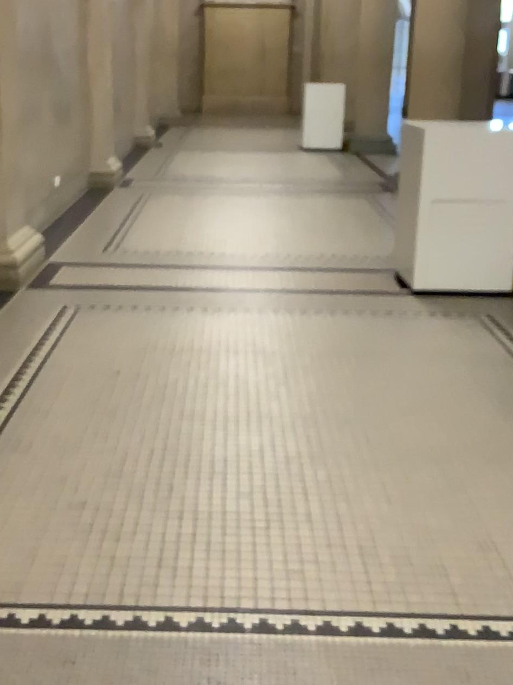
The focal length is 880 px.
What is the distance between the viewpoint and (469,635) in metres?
2.24

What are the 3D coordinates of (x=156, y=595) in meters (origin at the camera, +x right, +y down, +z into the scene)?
(-0.26, 0.66, 2.35)

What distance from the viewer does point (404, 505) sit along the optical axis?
9.33 ft

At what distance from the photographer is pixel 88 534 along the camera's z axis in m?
2.62

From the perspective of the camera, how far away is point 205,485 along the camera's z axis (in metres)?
2.93

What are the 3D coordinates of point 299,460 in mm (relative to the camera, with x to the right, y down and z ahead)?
(150, 413, 3129)

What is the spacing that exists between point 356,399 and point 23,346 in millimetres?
1618

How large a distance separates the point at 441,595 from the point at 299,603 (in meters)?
0.38

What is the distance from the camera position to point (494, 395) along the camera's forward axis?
3.78 meters

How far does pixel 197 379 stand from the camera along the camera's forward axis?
384cm

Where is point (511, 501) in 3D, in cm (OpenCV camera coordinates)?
(82, 51, 290)

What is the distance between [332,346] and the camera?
4.31 metres

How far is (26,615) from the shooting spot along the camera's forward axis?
88.5 inches

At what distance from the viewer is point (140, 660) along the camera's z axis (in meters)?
2.11
